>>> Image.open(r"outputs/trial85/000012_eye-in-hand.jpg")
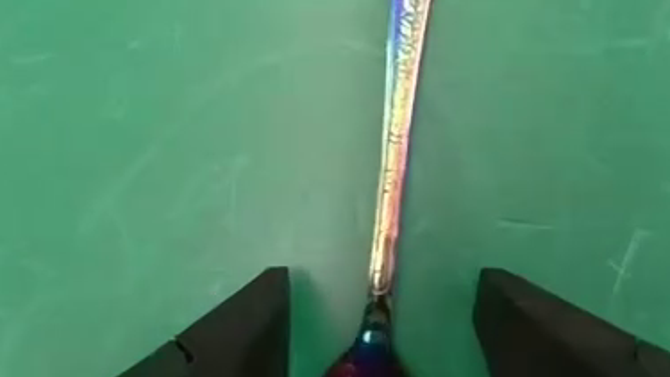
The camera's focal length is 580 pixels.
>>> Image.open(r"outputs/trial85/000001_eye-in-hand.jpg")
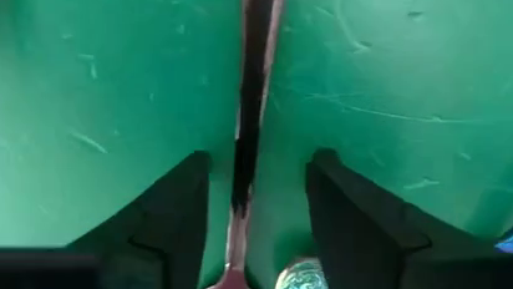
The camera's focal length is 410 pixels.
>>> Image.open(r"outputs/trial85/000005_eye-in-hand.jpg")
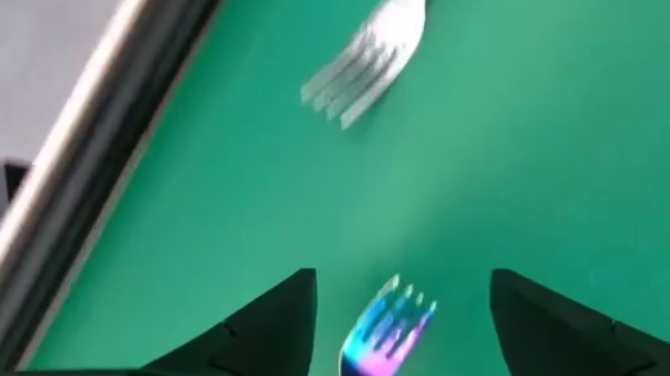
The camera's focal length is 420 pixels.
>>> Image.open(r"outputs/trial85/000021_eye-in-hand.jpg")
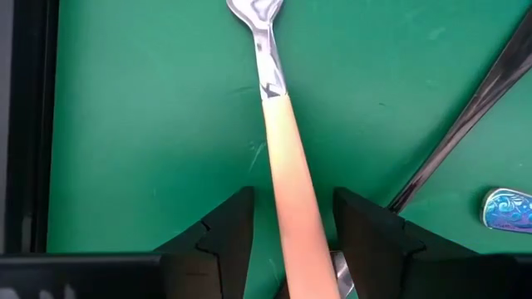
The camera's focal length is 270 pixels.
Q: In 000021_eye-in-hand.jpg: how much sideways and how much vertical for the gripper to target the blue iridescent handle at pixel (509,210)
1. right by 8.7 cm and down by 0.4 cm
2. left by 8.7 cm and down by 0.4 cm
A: 1
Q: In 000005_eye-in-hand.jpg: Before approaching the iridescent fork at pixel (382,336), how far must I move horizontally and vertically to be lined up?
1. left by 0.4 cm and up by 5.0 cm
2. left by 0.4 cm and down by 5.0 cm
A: 2
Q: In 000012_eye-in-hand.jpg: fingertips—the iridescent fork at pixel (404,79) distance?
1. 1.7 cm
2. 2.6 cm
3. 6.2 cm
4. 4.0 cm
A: 4
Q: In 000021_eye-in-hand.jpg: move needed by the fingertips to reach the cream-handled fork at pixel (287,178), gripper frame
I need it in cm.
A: left by 0.4 cm, up by 1.4 cm and back by 0.9 cm
